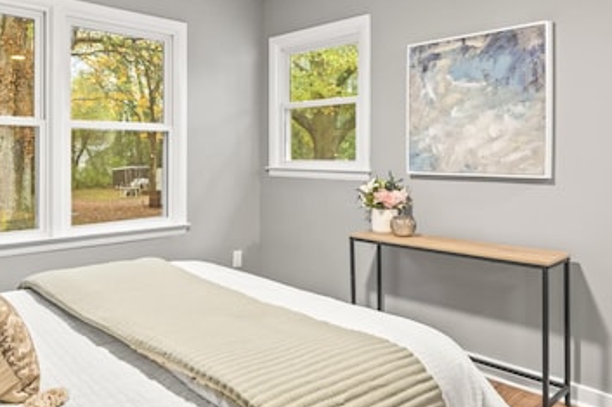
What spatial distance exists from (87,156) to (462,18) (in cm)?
247

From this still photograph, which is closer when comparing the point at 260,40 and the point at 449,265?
the point at 449,265

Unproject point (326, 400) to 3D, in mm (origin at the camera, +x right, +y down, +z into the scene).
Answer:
(45, 473, 1350)

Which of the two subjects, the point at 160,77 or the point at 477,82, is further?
the point at 160,77

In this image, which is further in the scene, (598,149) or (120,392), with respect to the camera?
(598,149)

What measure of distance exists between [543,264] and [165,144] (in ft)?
8.40

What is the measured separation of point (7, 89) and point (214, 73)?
57.8 inches

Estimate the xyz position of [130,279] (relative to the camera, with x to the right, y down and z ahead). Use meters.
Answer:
(-0.76, 0.32, 2.29)

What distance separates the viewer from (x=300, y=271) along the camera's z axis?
4151mm

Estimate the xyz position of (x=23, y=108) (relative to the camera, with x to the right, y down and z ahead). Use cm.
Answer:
(-171, -58, 309)

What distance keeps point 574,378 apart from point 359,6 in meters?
2.52

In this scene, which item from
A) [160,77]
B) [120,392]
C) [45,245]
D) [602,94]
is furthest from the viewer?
[160,77]

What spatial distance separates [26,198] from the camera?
3185mm

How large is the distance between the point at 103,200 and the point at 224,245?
1.03 metres

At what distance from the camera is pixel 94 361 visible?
160 cm

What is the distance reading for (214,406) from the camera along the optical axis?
1.35m

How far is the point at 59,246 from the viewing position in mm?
3245

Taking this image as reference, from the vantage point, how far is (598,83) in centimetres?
270

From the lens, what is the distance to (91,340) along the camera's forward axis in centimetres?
178

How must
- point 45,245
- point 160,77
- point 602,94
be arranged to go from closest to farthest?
1. point 602,94
2. point 45,245
3. point 160,77

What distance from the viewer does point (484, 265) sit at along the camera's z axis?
3.15m

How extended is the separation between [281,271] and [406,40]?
1980 mm

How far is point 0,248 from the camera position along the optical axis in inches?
118
